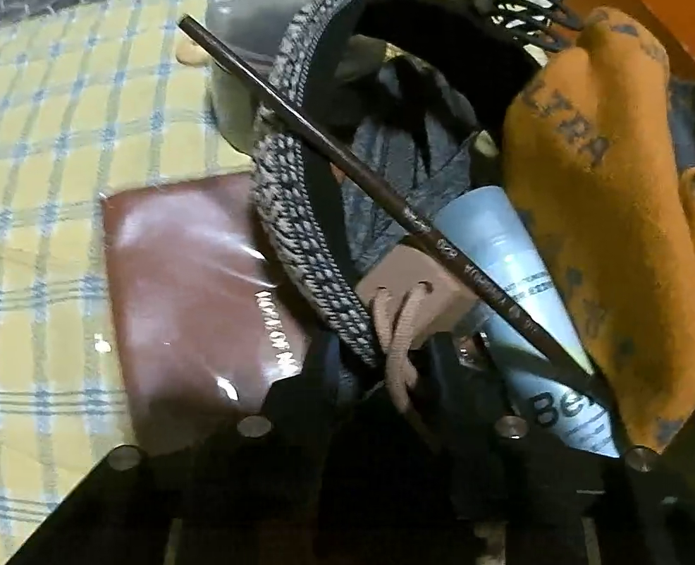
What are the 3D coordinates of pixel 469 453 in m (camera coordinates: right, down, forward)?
(0.022, 0.032, 0.075)

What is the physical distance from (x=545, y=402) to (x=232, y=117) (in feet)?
0.571

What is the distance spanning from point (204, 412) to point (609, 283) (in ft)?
0.477

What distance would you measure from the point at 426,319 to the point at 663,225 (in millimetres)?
79

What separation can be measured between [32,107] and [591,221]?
29.0cm

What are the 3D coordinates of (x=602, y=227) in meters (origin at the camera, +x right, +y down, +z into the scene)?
(0.084, -0.017, 0.126)

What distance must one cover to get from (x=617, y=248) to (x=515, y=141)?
0.189 ft

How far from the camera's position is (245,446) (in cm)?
7.9

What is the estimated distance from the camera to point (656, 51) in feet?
0.384

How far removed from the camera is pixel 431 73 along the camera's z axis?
192 millimetres

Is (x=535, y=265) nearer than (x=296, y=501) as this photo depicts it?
No

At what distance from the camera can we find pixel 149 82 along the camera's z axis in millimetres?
208

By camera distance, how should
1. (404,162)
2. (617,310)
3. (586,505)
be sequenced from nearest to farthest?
(586,505) → (617,310) → (404,162)

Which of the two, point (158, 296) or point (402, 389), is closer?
point (402, 389)

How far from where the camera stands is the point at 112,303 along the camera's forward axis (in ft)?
0.505

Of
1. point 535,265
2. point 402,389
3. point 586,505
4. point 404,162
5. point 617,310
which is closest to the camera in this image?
point 586,505

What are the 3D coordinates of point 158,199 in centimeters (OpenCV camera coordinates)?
(-7.9, -3.3, 16.8)

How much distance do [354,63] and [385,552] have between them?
170 millimetres

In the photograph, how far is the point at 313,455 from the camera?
0.252 feet

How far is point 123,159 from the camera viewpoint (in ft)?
0.610

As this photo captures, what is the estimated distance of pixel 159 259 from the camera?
160 mm

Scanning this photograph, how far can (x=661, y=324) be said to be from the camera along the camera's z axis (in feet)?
0.357

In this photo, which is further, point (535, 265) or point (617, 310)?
point (535, 265)
